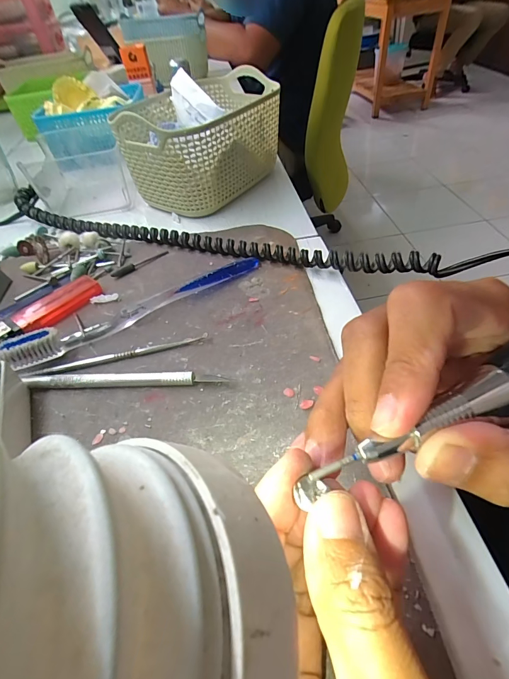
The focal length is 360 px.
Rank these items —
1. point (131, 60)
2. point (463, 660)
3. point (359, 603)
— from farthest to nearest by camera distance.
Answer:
1. point (131, 60)
2. point (463, 660)
3. point (359, 603)

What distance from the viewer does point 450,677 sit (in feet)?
0.40

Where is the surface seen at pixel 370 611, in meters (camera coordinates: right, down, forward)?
(0.026, 0.061, 0.082)

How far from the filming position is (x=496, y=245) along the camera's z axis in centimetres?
185.3

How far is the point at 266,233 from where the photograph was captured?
0.33m

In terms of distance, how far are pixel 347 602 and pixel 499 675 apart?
0.09m

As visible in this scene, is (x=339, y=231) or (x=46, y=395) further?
(x=339, y=231)

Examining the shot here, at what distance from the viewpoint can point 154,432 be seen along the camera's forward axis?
0.20m

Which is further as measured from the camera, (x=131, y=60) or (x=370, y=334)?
(x=131, y=60)

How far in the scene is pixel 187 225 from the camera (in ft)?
1.19

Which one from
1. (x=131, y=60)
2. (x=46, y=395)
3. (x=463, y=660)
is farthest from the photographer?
(x=131, y=60)

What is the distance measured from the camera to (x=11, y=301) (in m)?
0.29

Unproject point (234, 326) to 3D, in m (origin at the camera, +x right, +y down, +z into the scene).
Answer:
(-0.014, -0.009, 0.247)

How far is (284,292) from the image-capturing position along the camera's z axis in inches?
10.58

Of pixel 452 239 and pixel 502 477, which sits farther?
pixel 452 239

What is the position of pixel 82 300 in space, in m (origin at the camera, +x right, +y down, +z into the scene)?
(-0.131, -0.029, 0.276)

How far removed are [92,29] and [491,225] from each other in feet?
5.74

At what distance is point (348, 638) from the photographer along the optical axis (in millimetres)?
80

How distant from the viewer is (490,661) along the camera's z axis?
0.12 m

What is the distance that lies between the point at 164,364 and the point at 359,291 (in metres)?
1.32

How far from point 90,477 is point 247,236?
0.999 ft

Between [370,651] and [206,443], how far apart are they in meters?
0.12

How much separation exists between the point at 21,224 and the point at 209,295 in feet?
0.87
